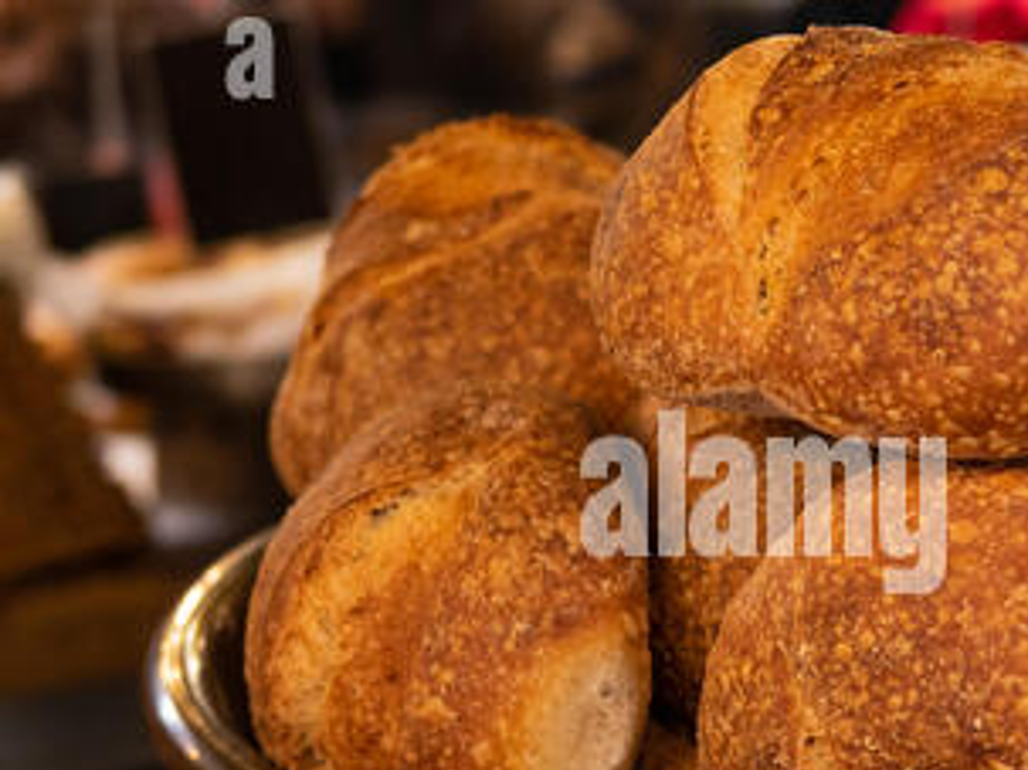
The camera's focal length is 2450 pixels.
From where the picture was taken, point (266,167) is about 1.26 m away.
From where the picture was taken, the dark price sign at pixel (242,130) is about 1.24 m away.
From where the picture was taken, point (985,710) is about 0.60 m away.
From where the picture was taken, point (35,374) is about 1.22 m away.
From where the picture was taken, point (364,703) is about 0.67 m away.
The dark price sign at pixel (242,130) and point (266,167) sit about 0.03 m from each other.
